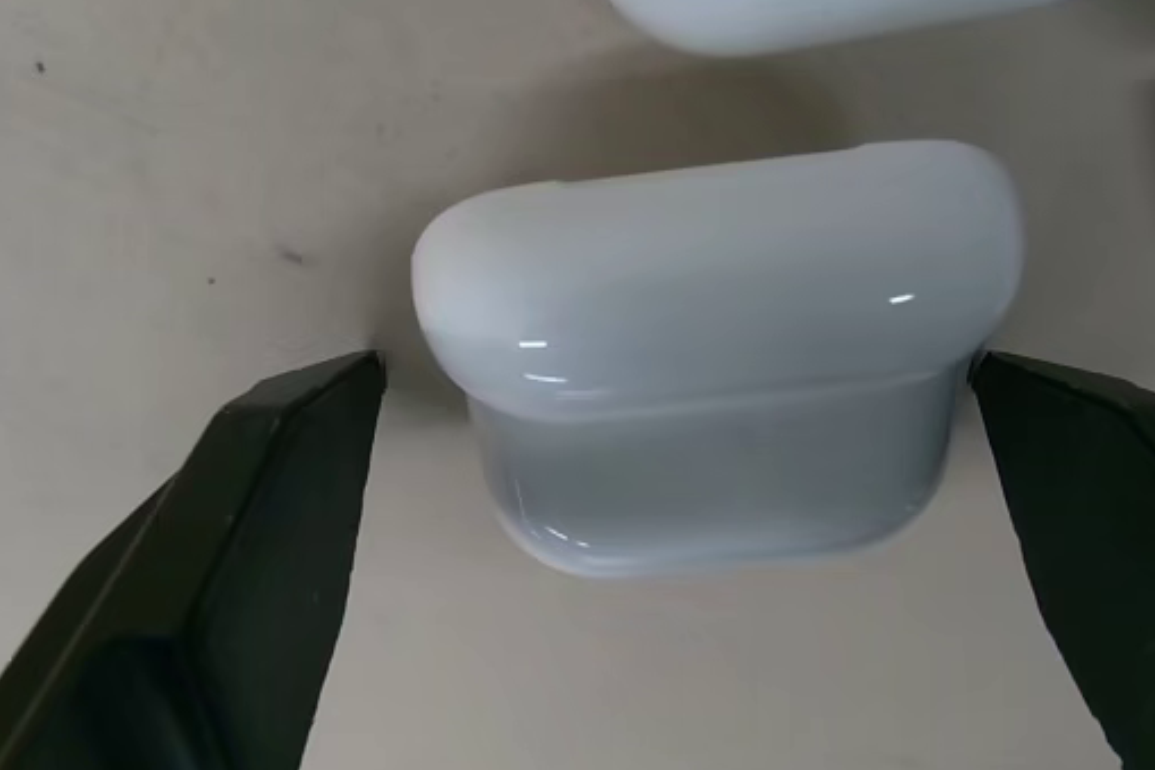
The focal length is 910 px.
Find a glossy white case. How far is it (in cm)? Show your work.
Pixel: (711, 362)
Edges: (469, 394), (988, 334)
Apparent span = √((988 - 469)² + (394 - 334)²) = 522 px
True span ≈ 4.3 cm
Depth = focal length × true span / apparent span = 910 × 4.3 / 522 = 7.5 cm
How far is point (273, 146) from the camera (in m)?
0.089
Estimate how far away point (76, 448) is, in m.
0.105
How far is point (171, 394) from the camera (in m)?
0.102
